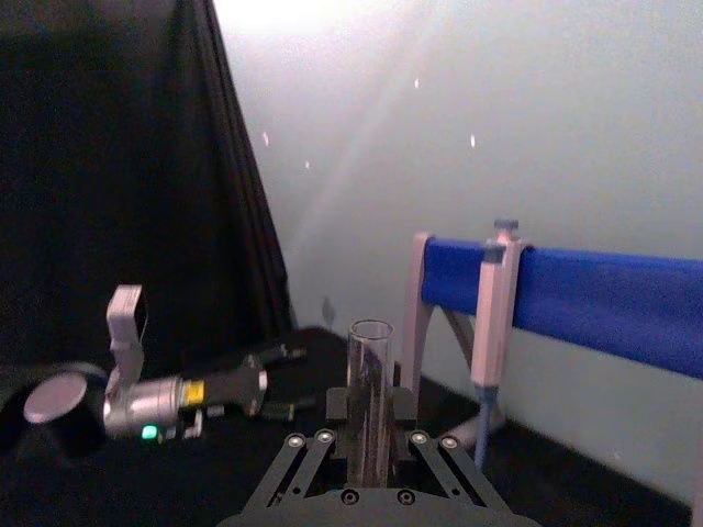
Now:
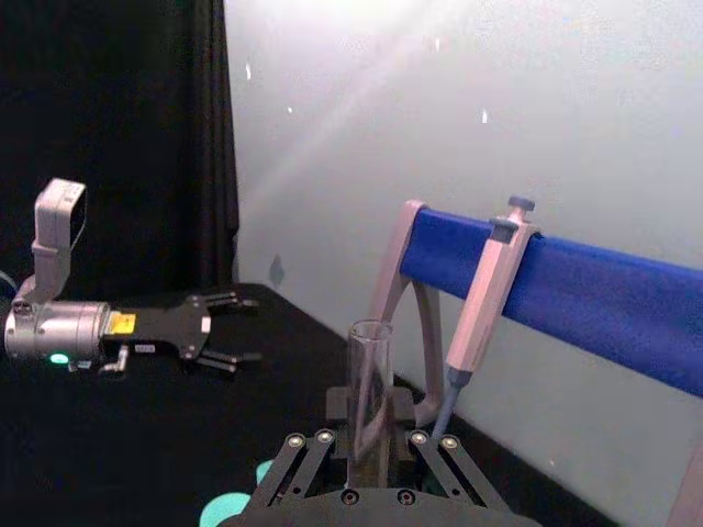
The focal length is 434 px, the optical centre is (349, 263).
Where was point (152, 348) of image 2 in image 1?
[221, 410]
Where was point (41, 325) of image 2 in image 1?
[130, 407]
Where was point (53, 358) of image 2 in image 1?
[144, 433]
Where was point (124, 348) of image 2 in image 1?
[199, 413]
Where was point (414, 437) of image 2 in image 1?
on the gripper
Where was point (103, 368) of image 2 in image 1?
[185, 435]
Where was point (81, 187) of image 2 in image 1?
[139, 290]
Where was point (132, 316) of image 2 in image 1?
[201, 384]
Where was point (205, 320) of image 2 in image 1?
[262, 375]
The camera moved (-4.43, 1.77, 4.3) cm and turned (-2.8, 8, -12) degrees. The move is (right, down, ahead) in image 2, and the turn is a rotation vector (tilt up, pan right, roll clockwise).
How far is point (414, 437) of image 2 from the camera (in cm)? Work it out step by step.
Match in image 1: it moves with the camera, so can't triangulate
Depth by eye ≈ 13.8 cm
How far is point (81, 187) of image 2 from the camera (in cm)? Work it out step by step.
Match in image 1: (139, 290)
Lens distortion: small
Corrected for the turn = (139, 290) rotated by (2.8, -8, 12) degrees = (60, 216)
Shift in y = 216 - 187 = 29 px
Pixels from centre = 216 - 263 = -47 px
Depth = (focal length · move down - pixels from centre · move ahead) / shift = (434 · 1.77 - (-47) · 4.3) / 29 = (768.18 - (-202.1)) / 29 = 970.28 / 29 = 33.5 cm
